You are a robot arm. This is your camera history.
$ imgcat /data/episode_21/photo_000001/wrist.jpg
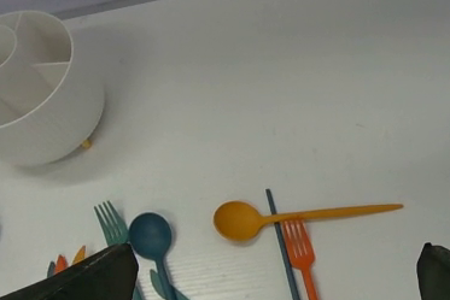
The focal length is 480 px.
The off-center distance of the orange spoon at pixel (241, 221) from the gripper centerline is 3cm left.
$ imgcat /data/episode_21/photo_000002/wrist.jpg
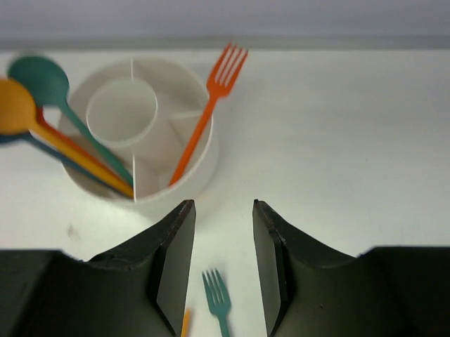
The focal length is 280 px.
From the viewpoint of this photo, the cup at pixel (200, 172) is 26cm away.
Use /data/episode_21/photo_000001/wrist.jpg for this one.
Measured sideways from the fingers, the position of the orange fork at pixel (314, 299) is 3cm right.
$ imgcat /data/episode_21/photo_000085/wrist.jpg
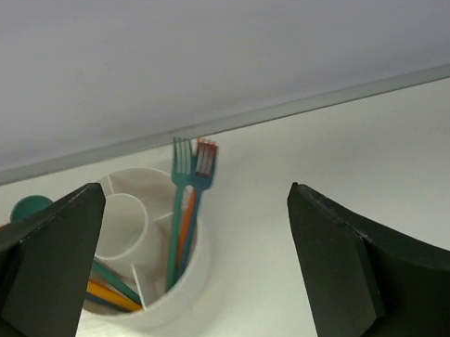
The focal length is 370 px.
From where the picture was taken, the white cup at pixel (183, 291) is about 33cm away.
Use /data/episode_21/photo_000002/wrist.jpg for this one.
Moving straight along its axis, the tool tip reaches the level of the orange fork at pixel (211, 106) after 12cm.
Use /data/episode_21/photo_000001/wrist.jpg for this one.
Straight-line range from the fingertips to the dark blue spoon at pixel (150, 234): 32cm.
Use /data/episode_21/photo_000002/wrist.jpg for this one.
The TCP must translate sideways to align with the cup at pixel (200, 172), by 2cm left.
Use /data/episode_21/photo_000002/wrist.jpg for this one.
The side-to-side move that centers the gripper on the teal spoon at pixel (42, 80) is 15cm left.
